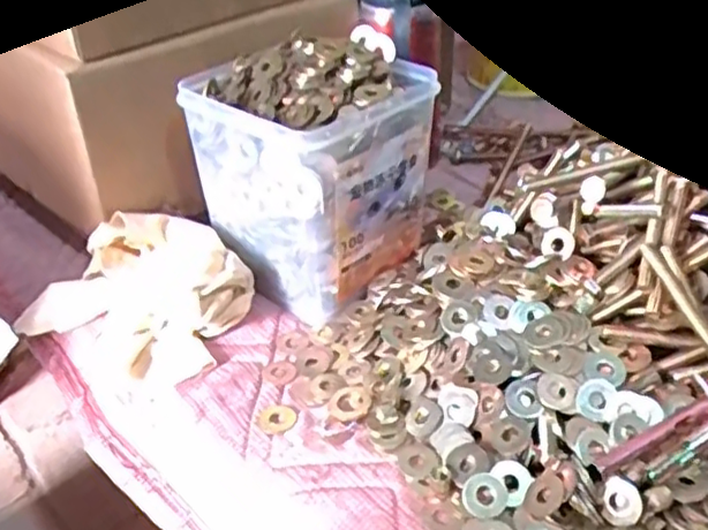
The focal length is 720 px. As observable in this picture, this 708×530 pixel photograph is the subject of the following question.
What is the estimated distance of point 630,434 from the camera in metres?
0.414

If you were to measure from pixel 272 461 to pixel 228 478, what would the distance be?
0.035 meters

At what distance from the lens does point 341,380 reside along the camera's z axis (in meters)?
0.497

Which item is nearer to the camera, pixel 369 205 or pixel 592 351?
pixel 592 351

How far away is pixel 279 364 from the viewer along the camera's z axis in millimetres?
510

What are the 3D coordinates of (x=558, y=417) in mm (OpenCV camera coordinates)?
(122, 91, 427)

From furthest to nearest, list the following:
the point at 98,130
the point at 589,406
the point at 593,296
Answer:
the point at 98,130 → the point at 593,296 → the point at 589,406

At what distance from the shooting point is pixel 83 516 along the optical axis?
944 millimetres

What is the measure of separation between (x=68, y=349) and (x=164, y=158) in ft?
0.554

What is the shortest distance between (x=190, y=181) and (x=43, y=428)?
2.010 ft

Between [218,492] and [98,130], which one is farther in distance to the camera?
[98,130]

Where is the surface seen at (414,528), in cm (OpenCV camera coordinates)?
(3.4, 14.8, 40.4)

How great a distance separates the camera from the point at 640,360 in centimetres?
44.8

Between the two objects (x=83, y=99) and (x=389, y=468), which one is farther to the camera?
(x=83, y=99)

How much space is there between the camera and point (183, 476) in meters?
0.481

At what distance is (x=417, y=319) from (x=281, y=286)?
0.383 ft

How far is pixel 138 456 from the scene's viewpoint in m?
0.497

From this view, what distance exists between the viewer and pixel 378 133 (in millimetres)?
502

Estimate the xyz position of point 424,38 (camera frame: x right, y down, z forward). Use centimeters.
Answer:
(6.6, -21.2, 67.1)

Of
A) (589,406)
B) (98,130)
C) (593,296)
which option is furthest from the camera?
(98,130)

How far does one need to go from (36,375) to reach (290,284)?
0.720m

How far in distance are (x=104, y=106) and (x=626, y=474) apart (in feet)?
1.392

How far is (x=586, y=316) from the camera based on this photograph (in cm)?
46.3
